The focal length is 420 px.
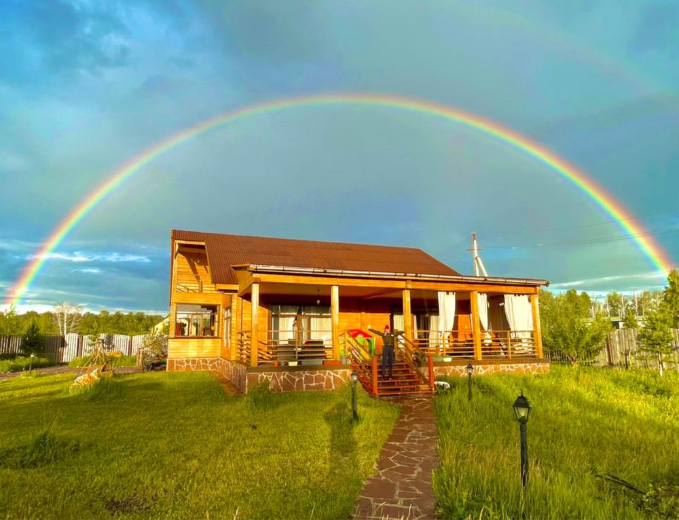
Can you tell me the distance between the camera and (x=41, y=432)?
21.7 feet

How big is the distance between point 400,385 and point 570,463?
21.9ft

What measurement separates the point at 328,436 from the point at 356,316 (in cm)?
1094

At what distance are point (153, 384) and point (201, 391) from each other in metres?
2.65

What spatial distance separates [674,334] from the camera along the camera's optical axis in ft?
50.7

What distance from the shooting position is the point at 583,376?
13852mm

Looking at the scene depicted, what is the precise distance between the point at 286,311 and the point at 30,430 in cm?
1023

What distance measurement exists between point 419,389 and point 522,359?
18.5 ft

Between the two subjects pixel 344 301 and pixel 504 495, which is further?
pixel 344 301

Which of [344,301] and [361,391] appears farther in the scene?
[344,301]

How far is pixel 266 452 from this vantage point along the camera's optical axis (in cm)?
663

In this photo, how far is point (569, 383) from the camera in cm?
1280

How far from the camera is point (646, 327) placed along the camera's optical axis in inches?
598

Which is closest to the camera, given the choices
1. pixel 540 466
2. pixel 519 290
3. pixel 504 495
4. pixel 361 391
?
pixel 504 495

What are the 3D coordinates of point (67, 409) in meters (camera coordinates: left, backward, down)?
(6.44, -9.95, 3.53)

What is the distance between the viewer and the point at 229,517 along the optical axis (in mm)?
4375

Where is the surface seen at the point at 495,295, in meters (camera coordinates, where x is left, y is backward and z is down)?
(-7.16, -19.30, 1.64)

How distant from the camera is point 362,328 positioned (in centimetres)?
1827

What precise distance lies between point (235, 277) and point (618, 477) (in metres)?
14.1

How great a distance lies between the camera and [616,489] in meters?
5.30

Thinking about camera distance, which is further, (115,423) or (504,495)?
(115,423)

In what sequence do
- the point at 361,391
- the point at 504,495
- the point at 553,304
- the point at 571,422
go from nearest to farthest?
the point at 504,495
the point at 571,422
the point at 361,391
the point at 553,304

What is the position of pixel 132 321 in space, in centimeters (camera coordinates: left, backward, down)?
(2730, -5547, 811)
